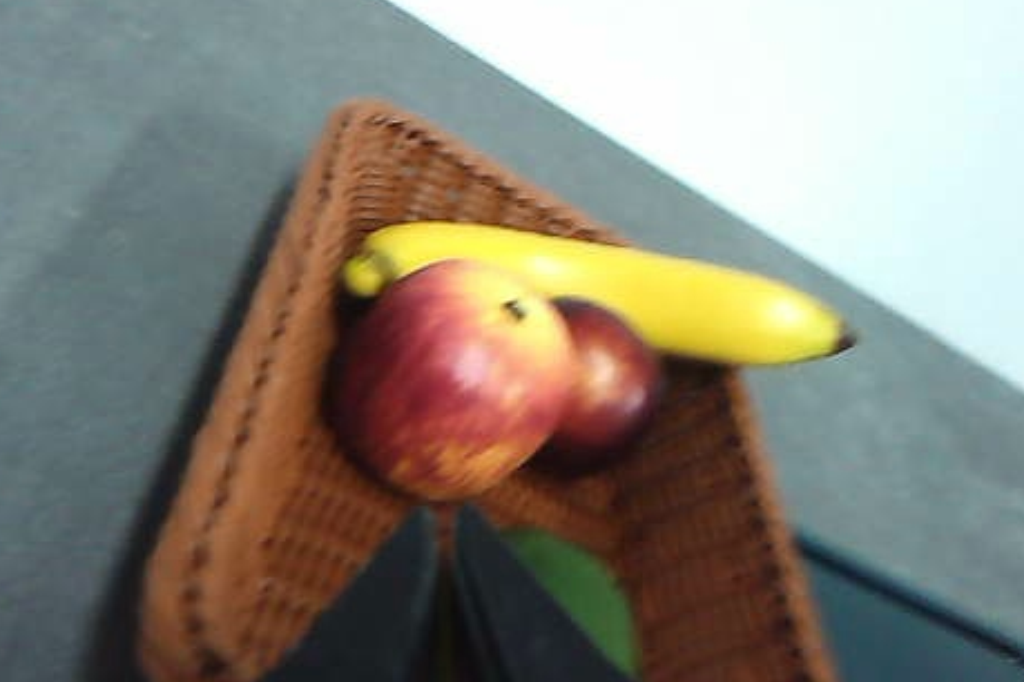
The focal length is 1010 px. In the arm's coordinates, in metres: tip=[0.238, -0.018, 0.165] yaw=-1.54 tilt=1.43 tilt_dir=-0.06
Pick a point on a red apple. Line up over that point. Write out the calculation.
Red apple: pixel (451, 382)
Where the gripper would land: below the picture
Error right in the picture ≈ 0.045 m
Error up in the picture ≈ 0.150 m
Picture right, in the arm's axes = (cos(yaw), sin(yaw)) = (cos(-1.54), sin(-1.54)) = (0.031, -1.000)
Picture up, in the arm's axes = (-sin(yaw), cos(yaw)) = (1.000, 0.031)
Move = error right × picture right + error up × picture up = 0.045 × (0.031, -1.000) + 0.150 × (1.000, 0.031) = (0.151, -0.040) m
Goal = tip + move = (0.238, -0.018) + (0.151, -0.040) = (0.389, -0.058) m
Length of the move = √(0.151² + (-0.040)²) = 0.156 m
Lined up before moving (within 0.02 m)? 0.156 ≥ 0.02, so no
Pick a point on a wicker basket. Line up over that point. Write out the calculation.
Wicker basket: pixel (277, 558)
Where the gripper would land: below the picture
Error right in the picture ≈ 0.021 m
Error up in the picture ≈ 0.115 m
Picture right, in the arm's axes = (cos(yaw), sin(yaw)) = (cos(-1.54), sin(-1.54)) = (0.031, -1.000)
Picture up, in the arm's axes = (-sin(yaw), cos(yaw)) = (1.000, 0.031)
Move = error right × picture right + error up × picture up = 0.021 × (0.031, -1.000) + 0.115 × (1.000, 0.031) = (0.116, -0.017) m
Goal = tip + move = (0.238, -0.018) + (0.116, -0.017) = (0.354, -0.035) m
Length of the move = √(0.116² + (-0.017)²) = 0.117 m
Lined up before moving (within 0.02 m)? 0.117 ≥ 0.02, so no
